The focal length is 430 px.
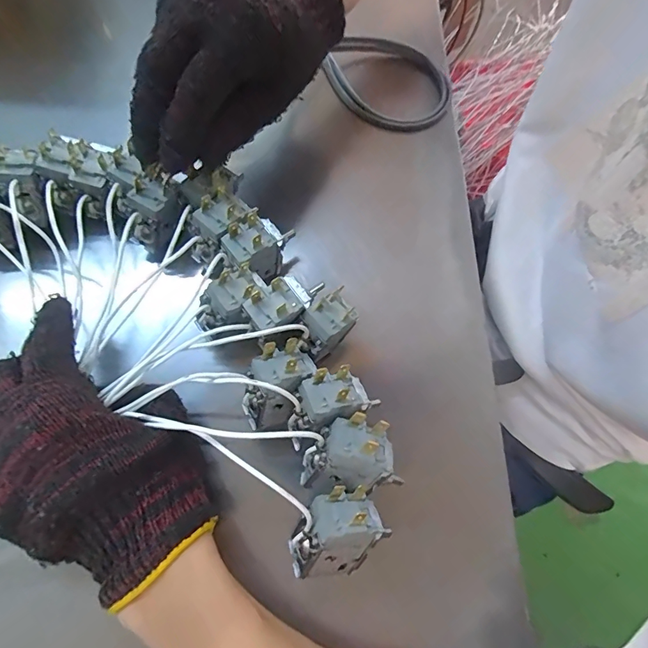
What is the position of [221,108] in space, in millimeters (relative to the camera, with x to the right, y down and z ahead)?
(-59, -124, 245)

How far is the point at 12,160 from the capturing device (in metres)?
0.278

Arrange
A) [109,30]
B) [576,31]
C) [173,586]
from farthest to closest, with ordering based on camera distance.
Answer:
[109,30], [576,31], [173,586]

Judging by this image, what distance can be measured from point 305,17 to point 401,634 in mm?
397

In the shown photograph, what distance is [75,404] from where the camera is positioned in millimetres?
207

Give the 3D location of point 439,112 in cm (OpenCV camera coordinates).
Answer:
(10.2, -18.6, 37.5)

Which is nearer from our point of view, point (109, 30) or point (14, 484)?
point (14, 484)

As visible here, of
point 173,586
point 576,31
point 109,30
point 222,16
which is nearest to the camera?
point 173,586

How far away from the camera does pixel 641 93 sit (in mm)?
245

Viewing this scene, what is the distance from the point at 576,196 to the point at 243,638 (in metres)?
0.327

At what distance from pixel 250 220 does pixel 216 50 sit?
93mm

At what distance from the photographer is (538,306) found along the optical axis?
0.343 meters

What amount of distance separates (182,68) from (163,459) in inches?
8.29

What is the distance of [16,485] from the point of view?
0.202m

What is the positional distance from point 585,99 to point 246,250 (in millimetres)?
243

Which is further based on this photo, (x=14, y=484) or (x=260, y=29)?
(x=260, y=29)

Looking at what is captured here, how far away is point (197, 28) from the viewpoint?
0.226 m

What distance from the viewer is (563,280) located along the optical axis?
314 mm

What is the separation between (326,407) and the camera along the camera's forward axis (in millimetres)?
226

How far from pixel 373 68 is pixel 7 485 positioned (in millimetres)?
437

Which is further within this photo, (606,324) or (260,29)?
(606,324)

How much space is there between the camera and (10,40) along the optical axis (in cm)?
43.0

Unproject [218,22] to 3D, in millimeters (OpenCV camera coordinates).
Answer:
(-55, -159, 224)
